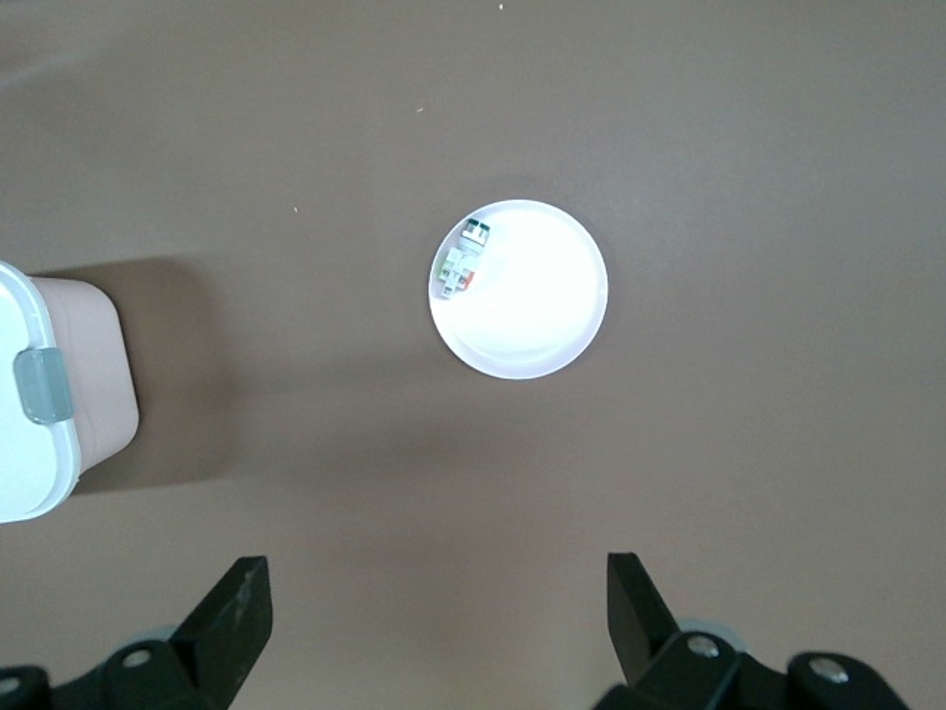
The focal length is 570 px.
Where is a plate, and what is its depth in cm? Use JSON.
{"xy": [529, 311], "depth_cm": 60.5}
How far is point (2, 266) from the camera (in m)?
0.484
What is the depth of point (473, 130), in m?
0.587
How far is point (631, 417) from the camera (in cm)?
61.9
